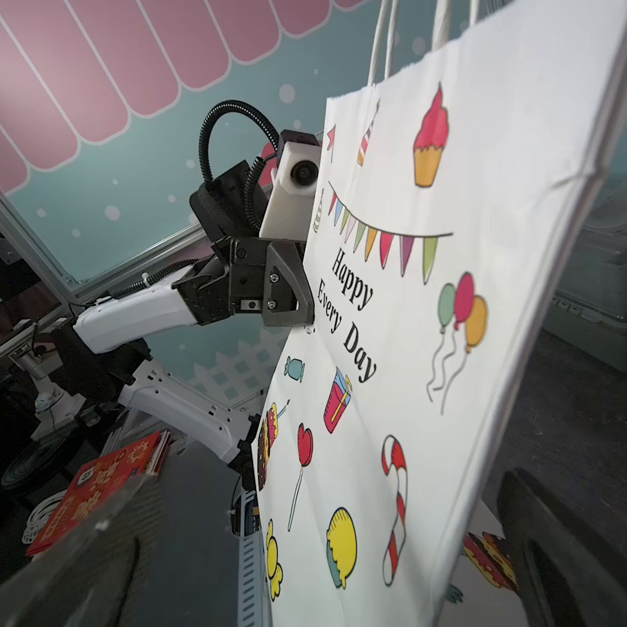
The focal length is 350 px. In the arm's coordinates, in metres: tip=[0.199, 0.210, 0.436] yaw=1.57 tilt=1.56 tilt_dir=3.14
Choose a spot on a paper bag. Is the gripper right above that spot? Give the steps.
Paper bag: at (458, 325)
Going straight down, the gripper lands at: (375, 581)
Gap right in the picture: about 0.046 m
Gap up in the picture: about 0.014 m
Picture right, in the arm's axes = (cos(yaw), sin(yaw)) = (cos(1.57), sin(1.57)) = (0.001, 1.000)
Picture up, in the arm's axes = (-sin(yaw), cos(yaw)) = (-1.000, 0.001)
Move = gap right * picture right + gap up * picture up = 0.046 * (0.001, 1.000) + 0.014 * (-1.000, 0.001) = (-0.014, 0.046) m
Goal = tip + move = (0.199, 0.210) + (-0.014, 0.046) = (0.185, 0.256) m
Distance to move = sqrt((-0.014)^2 + 0.046^2) = 0.048 m
Lined up (within 0.02 m)? 0.048 >= 0.02, so no
